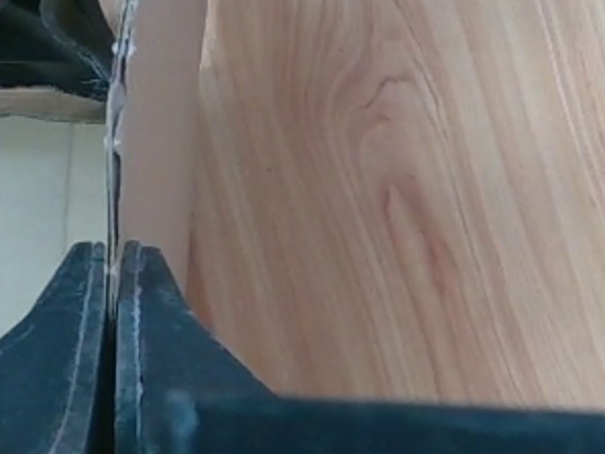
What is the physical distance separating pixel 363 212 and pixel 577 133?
87mm

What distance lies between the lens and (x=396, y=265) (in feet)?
1.211

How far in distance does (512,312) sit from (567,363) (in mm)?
27

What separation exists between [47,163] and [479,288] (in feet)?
0.600

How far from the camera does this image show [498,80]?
0.372m

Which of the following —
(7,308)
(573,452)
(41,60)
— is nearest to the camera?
(573,452)

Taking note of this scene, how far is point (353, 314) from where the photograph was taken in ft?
1.209

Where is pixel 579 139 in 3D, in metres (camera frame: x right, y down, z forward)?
(0.105, -0.035, 0.371)

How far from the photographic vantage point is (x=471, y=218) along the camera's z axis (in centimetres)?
37.0

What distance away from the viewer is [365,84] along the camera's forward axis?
372 millimetres

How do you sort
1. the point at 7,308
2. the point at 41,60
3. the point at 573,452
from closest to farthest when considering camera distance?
1. the point at 573,452
2. the point at 41,60
3. the point at 7,308

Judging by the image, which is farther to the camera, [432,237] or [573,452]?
[432,237]

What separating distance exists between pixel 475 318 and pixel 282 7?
0.149 meters

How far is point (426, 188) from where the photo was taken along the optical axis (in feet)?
1.215

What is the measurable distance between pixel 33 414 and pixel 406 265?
29.9cm

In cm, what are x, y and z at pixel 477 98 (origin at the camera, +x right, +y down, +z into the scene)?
(6.8, -5.2, 37.2)

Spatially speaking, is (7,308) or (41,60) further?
(7,308)

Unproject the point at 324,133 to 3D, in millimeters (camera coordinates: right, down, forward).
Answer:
(8, -39, 371)

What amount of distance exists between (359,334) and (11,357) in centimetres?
28.3

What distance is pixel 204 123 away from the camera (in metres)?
0.370

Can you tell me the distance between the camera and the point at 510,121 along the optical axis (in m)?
0.371

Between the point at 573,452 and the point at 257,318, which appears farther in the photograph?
the point at 257,318

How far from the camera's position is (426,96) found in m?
0.372
